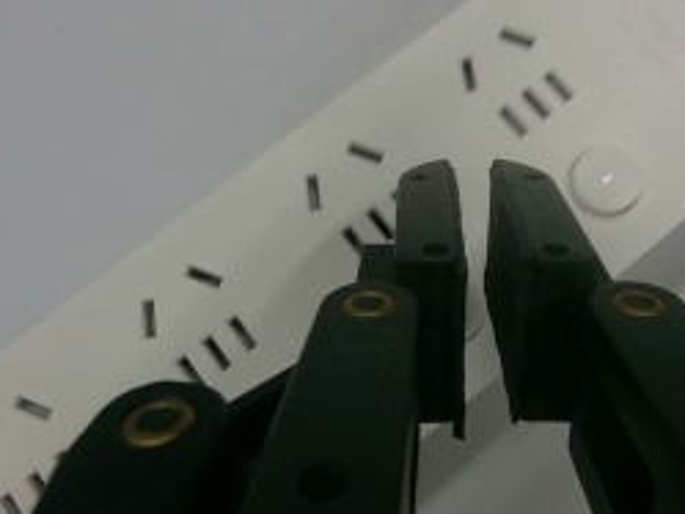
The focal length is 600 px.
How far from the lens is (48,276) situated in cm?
16.9

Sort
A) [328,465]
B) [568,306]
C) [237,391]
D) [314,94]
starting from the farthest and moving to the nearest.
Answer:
[314,94]
[237,391]
[568,306]
[328,465]

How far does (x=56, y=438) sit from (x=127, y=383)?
1.7 cm

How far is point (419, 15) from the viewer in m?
0.166

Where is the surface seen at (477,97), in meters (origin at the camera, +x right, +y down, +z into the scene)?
(0.030, -0.035, 0.127)

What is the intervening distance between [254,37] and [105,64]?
43mm

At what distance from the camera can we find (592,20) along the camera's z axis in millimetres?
126

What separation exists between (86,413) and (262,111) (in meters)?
0.087

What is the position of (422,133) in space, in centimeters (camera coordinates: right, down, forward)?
(1.7, -2.7, 12.8)

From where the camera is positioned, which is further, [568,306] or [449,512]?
[449,512]

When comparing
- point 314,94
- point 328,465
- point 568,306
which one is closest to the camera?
point 328,465

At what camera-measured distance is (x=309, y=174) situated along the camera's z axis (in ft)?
0.426

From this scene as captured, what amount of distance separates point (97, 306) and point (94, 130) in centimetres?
6.5

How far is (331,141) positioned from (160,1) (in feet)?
0.280

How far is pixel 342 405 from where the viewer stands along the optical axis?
6.2 centimetres

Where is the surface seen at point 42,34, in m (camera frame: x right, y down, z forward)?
(-0.085, -0.064, 0.183)

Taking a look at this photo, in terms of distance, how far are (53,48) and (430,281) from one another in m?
0.151

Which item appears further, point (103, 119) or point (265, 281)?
point (103, 119)

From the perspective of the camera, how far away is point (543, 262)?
0.078 m

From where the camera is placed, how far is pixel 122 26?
0.179 meters

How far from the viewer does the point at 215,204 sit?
0.132 m

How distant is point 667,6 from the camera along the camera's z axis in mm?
123
